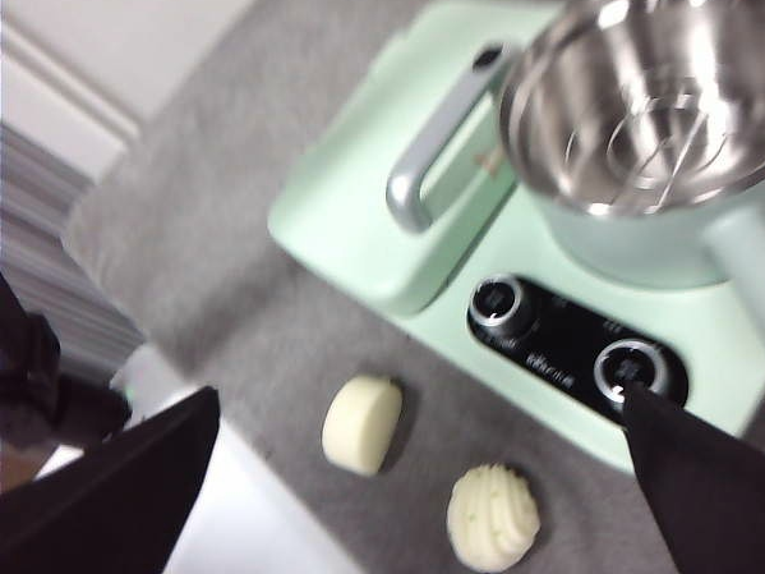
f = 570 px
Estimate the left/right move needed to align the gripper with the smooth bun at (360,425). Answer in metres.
Roughly 0.039 metres to the left for the smooth bun at (360,425).

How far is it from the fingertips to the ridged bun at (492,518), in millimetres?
Something like 241 millimetres.

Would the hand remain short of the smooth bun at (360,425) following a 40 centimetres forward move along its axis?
no

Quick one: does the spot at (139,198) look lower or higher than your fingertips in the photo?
The spot at (139,198) is higher in the photo.

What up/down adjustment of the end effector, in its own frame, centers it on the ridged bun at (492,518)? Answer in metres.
In the tool frame, the vertical correction needed to align with the ridged bun at (492,518) is 0.182 metres down.

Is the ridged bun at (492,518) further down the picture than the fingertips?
Yes.

